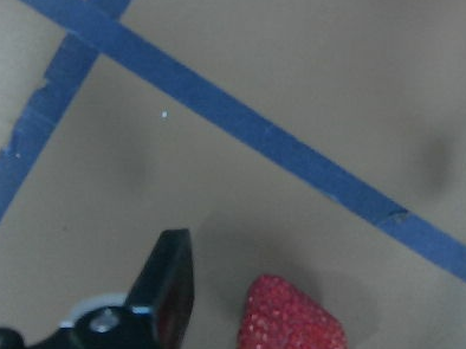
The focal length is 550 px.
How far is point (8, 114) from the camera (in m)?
0.15
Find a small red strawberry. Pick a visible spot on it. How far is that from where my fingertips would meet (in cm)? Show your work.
Where the fingertips would meet: at (341, 248), depth ≈ 15.9 cm
Small red strawberry: at (290, 341), depth ≈ 15.1 cm
Forward = object depth − fingertip depth = 15.1 − 15.9 = -0.8 cm
Right of the fingertips ≈ -1.5 cm
Down from the fingertips ≈ 2.3 cm
Total distance = √(forward² + right² + down²) = √((-0.8)² + (-1.5)² + 2.3²) = 2.9 cm
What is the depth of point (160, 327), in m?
0.11
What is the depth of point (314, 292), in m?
0.17
